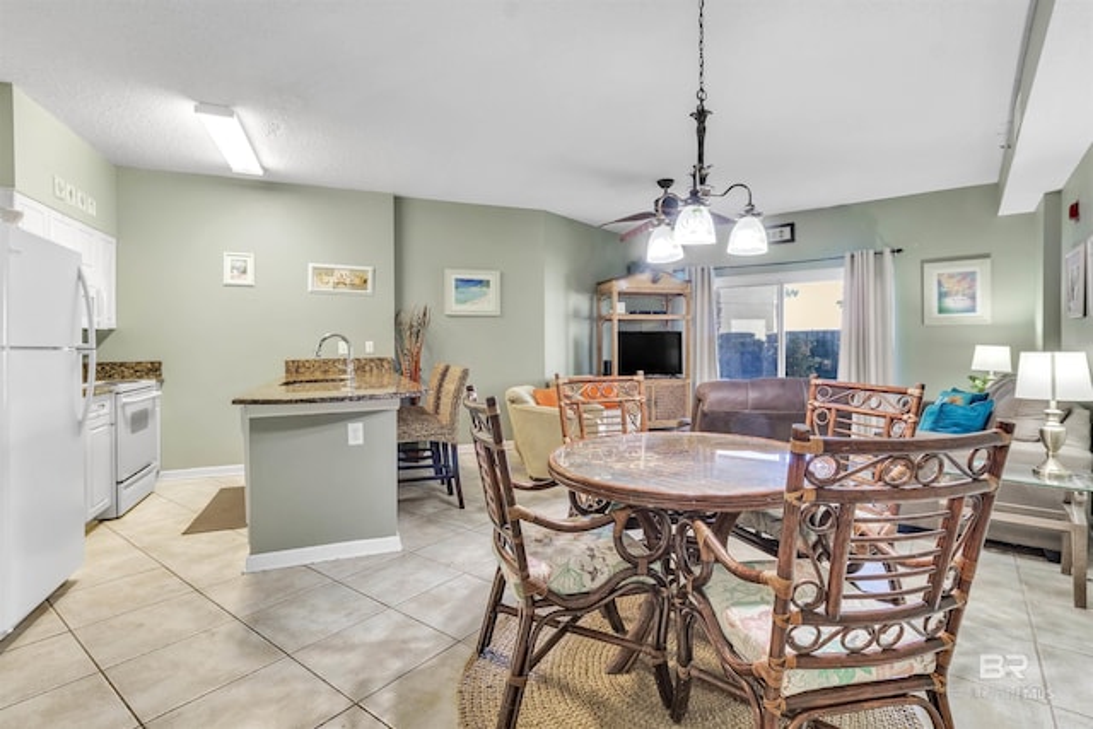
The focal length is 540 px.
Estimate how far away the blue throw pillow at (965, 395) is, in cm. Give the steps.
Opposite edges: (939, 394), (988, 399)
Real size ≈ 35.7 cm
Size in pixels = √((988 - 939)² + (399 - 394)²) = 49 px
Depth = focal length · real size / size in pixels = 540 · 35.7 / 49 = 393.4 cm
